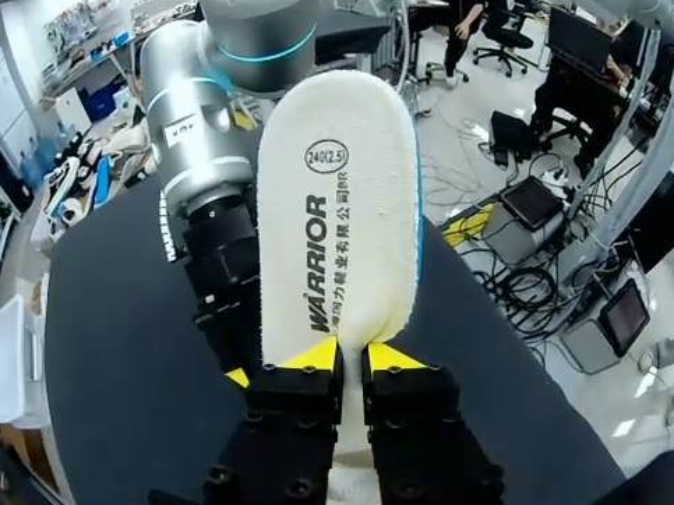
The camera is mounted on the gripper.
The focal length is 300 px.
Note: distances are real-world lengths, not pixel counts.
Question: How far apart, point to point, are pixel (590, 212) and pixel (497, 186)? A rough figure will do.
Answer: 61 centimeters

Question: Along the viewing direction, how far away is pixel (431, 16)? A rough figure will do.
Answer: 163 centimeters

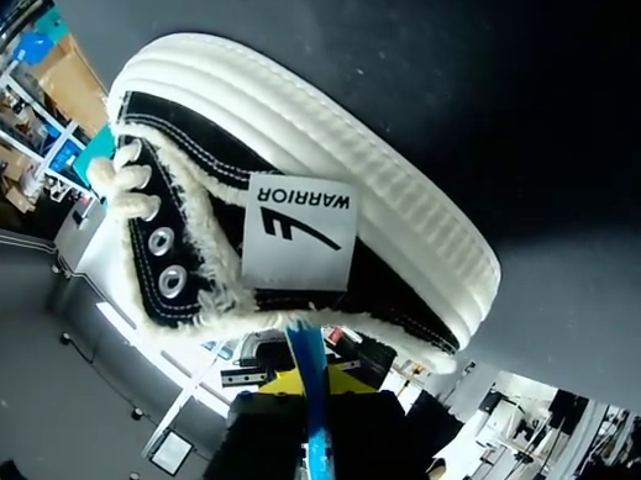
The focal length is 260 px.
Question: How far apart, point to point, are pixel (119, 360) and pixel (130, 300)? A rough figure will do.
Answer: 354 centimeters

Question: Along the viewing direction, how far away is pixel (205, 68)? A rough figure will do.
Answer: 8 centimeters

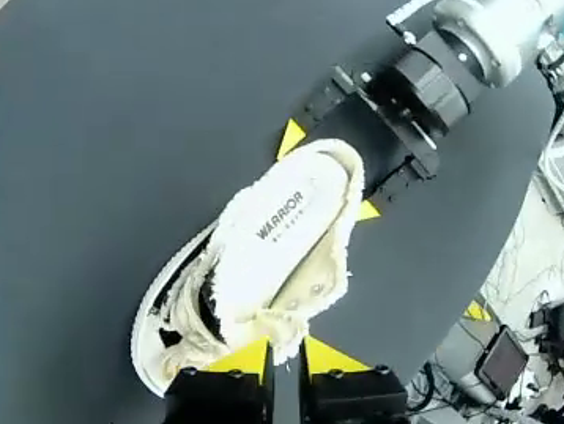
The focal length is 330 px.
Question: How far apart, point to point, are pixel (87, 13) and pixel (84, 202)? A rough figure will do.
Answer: 22 centimeters

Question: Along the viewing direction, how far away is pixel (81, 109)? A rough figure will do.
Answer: 27 centimeters

